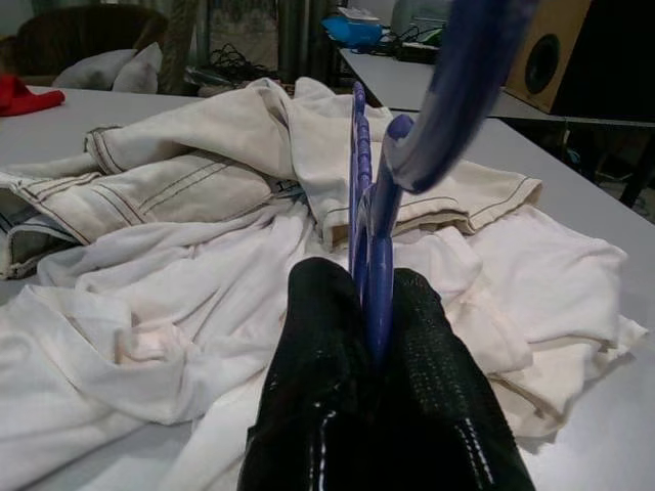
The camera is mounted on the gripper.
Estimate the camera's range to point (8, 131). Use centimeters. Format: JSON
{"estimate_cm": 49.2}

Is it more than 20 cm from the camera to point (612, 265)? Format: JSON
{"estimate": true}

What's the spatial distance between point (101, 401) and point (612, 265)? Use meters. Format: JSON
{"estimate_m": 0.318}

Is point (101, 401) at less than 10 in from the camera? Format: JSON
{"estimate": true}

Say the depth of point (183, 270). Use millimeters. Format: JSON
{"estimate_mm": 242}

